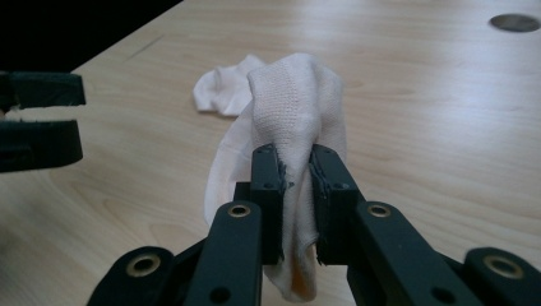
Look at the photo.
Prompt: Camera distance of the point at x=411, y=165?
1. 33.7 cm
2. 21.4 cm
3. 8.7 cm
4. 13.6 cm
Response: 2

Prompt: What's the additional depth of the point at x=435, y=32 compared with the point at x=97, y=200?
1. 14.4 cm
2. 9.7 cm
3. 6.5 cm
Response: 2

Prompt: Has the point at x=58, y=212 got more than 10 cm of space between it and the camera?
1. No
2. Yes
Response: 2

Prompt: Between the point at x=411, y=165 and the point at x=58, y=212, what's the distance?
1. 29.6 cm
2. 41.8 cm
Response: 1

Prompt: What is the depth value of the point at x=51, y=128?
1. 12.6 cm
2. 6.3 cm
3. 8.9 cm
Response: 1

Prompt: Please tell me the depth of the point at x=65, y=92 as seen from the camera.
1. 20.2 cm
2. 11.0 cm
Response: 1

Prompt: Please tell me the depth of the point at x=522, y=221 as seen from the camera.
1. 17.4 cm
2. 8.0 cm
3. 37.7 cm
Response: 1

